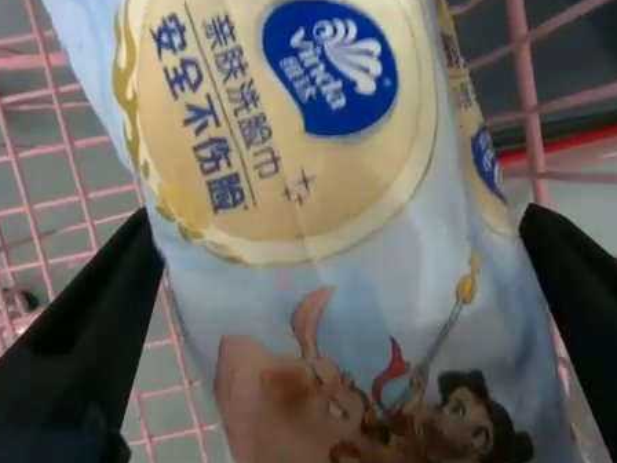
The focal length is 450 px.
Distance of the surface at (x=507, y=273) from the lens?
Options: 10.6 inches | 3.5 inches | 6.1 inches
3.5 inches
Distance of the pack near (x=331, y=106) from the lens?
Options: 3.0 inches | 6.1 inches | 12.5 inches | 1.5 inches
3.0 inches
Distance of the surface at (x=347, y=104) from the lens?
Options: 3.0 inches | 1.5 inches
3.0 inches
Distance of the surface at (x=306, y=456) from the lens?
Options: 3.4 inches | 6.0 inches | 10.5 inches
3.4 inches
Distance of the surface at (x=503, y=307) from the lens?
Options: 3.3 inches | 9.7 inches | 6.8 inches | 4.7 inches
3.3 inches
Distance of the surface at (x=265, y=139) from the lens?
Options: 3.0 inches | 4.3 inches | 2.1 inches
3.0 inches
